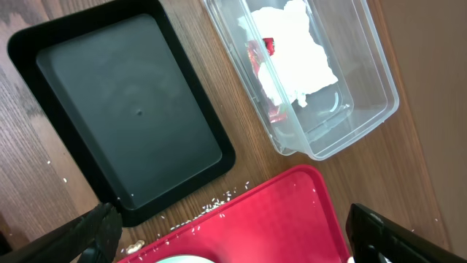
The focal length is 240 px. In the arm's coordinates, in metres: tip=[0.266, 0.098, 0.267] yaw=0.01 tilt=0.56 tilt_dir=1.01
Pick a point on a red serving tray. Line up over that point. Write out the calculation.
Red serving tray: at (278, 226)
Going straight down, the gripper lands at: (173, 154)
Error right in the image ≈ 0.181 m
Error up in the image ≈ -0.131 m
Image right, in the arm's axes = (cos(yaw), sin(yaw)) = (cos(0.01), sin(0.01)) = (1.000, 0.010)
Image up, in the arm's axes = (-sin(yaw), cos(yaw)) = (-0.010, 1.000)
Move = error right · image right + error up · image up = 0.181 · (1.000, 0.010) + (-0.131) · (-0.010, 1.000) = (0.182, -0.129) m
Goal = tip + move = (0.266, 0.098) + (0.182, -0.129) = (0.448, -0.031) m
Distance to move = √(0.182² + (-0.129)²) = 0.223 m
Lined up before moving (within 0.02 m)? 0.223 ≥ 0.02, so no
